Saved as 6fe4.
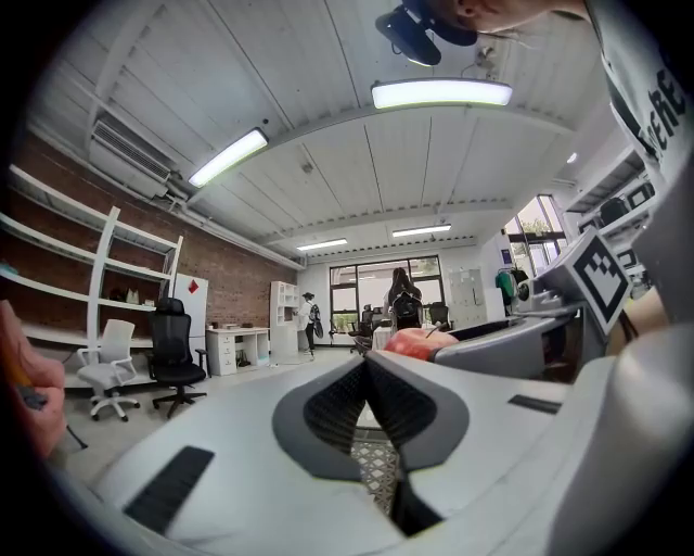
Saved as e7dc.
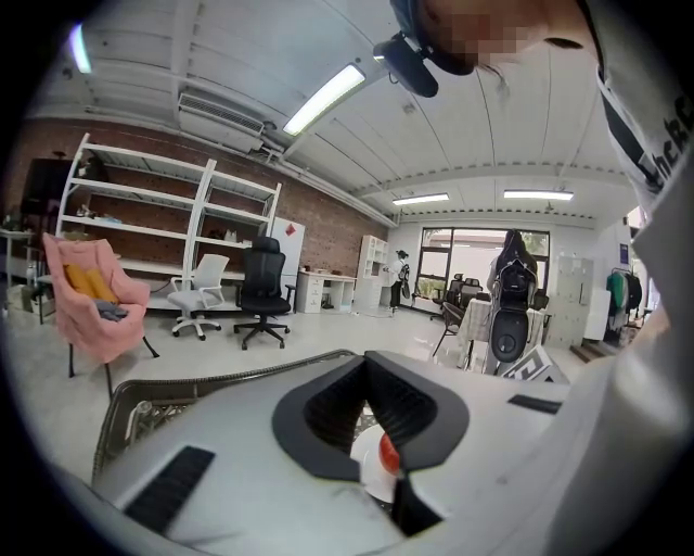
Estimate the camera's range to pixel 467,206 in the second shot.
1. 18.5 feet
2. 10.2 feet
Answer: 2
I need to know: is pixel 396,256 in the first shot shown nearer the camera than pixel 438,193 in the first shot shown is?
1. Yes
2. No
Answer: 2
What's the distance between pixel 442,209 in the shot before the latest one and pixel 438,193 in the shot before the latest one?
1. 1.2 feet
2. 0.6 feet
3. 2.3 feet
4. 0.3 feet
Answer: 1
